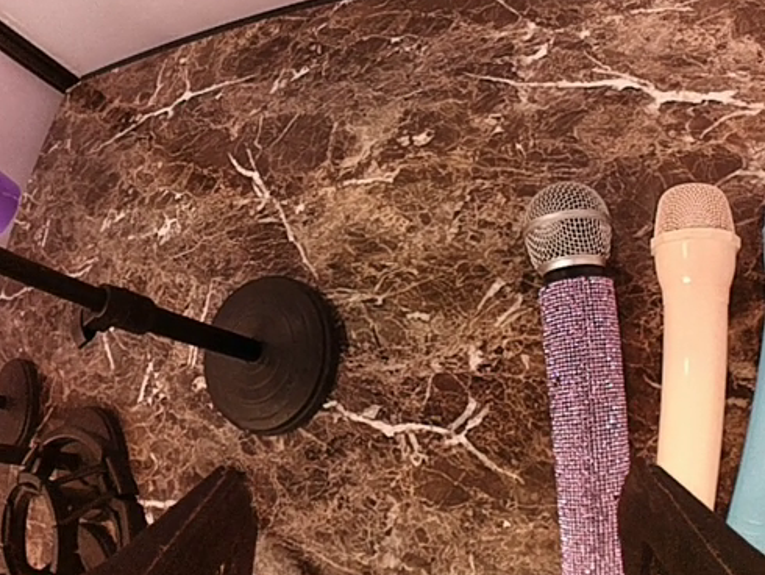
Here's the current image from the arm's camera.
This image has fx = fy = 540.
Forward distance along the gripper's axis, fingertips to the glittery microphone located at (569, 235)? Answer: 18.1 cm
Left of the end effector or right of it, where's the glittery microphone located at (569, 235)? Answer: Right
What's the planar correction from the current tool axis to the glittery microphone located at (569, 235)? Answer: 6.8 cm to the right, 3.3 cm down
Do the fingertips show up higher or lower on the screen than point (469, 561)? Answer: Higher
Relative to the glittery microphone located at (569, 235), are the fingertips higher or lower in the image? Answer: Lower
